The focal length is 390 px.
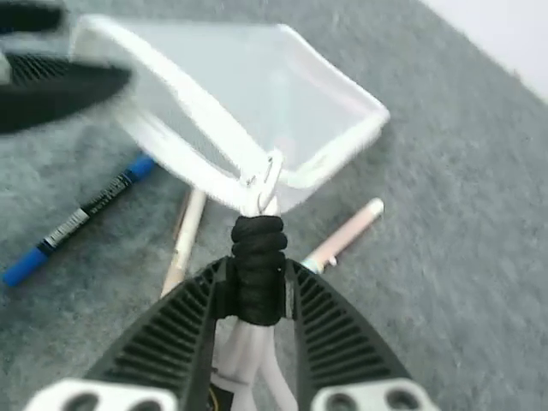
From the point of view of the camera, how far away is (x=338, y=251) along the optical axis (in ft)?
0.95

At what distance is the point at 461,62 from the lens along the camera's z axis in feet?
1.27

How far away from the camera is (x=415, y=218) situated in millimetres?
313

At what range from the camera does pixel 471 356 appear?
27.8 centimetres

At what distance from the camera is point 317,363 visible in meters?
0.09

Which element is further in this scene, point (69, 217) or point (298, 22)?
point (298, 22)

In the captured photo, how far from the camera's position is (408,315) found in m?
0.28

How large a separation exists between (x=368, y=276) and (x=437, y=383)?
8.4cm

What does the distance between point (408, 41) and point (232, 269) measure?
0.34 metres

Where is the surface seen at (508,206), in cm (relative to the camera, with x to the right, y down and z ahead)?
(19.6, 0.1, 33.6)

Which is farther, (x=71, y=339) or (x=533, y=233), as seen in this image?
(x=533, y=233)

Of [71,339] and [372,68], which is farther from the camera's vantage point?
[372,68]

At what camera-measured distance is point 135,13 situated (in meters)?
0.34

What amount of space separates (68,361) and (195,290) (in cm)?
16.9

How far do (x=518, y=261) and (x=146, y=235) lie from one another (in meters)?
0.29

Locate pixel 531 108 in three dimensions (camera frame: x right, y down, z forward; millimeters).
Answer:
(249, -98, 386)

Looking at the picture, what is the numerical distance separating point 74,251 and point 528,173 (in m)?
0.38

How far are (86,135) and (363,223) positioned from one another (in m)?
0.22

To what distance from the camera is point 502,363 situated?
0.28 meters

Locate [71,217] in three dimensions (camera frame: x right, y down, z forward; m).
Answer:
(-0.140, 0.008, 0.259)

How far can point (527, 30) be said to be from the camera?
39.4 centimetres
